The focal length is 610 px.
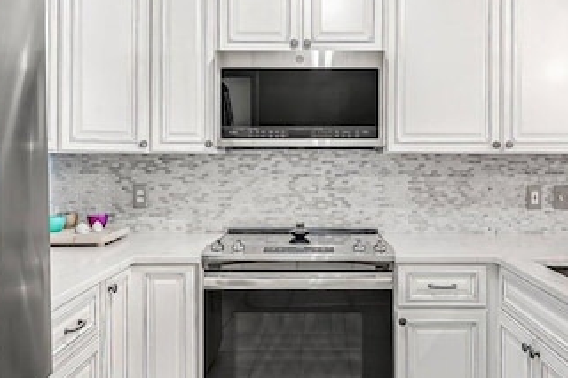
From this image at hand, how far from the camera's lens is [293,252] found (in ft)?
8.41

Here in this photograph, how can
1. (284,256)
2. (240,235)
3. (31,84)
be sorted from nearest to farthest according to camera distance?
(31,84)
(284,256)
(240,235)

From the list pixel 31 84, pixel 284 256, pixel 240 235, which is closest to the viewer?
pixel 31 84

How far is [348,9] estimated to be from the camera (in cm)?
277

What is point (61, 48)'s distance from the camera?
2.58 m

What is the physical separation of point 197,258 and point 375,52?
1201mm

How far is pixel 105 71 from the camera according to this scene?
2711mm

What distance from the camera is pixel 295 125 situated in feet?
9.00

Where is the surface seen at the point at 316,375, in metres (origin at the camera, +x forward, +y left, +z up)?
(2.48, -0.14, -0.74)

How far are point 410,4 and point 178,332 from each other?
1755 mm

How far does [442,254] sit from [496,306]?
29cm

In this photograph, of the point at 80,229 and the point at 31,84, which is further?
the point at 80,229

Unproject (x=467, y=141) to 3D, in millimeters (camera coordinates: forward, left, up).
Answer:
(2776, -847, 222)

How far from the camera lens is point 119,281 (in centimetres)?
241

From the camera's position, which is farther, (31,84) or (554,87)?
(554,87)

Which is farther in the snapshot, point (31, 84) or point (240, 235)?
point (240, 235)

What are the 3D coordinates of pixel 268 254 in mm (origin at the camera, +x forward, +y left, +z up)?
(2514, 58, -265)

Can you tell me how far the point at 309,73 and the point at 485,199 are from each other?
1.10m

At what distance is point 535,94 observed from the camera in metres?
2.75

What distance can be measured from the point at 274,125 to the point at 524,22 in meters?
1.24

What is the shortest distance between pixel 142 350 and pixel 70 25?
54.2 inches

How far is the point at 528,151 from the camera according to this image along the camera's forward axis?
9.13 feet

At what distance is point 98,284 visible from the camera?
218cm
